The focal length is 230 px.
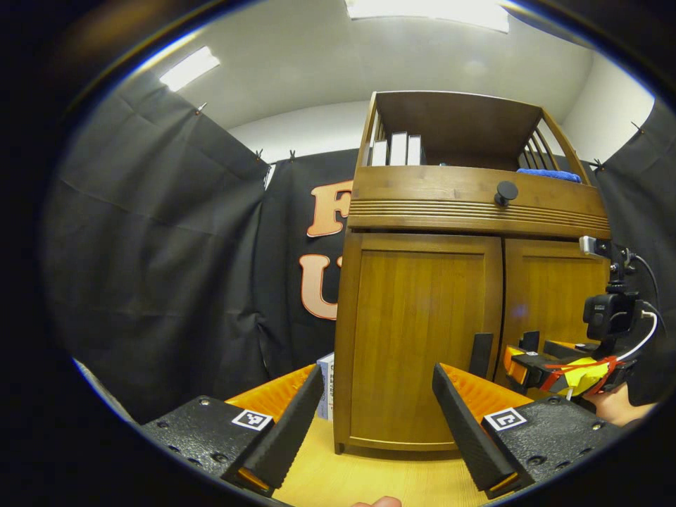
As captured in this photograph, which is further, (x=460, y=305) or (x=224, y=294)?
(x=224, y=294)

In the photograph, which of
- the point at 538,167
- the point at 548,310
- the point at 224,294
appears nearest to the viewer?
the point at 548,310

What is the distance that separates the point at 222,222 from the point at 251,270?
294 mm

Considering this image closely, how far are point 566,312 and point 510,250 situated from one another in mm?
172

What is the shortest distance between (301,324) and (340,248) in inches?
17.52

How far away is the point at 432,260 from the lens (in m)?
0.334

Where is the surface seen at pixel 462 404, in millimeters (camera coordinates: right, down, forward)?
(57, 86, 75)

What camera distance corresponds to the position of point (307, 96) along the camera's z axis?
1.854 meters

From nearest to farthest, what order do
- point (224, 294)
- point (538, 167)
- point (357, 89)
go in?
point (538, 167)
point (224, 294)
point (357, 89)

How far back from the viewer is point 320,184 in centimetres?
110.2

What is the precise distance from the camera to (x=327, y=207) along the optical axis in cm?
103.3

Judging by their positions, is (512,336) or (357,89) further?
(357,89)

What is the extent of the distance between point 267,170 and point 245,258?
0.638 m

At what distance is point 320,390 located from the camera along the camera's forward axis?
135 mm

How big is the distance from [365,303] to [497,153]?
2.806 ft

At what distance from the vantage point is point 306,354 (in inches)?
38.53

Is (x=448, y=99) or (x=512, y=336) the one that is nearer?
(x=512, y=336)

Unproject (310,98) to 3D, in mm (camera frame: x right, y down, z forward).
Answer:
(-394, -1884, 1886)

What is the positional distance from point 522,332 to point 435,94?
770mm

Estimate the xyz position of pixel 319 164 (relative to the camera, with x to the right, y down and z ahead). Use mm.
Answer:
(-119, -553, 1156)

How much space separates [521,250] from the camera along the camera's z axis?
10.95 inches

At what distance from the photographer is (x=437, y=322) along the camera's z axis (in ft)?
1.018

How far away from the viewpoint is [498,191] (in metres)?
0.279
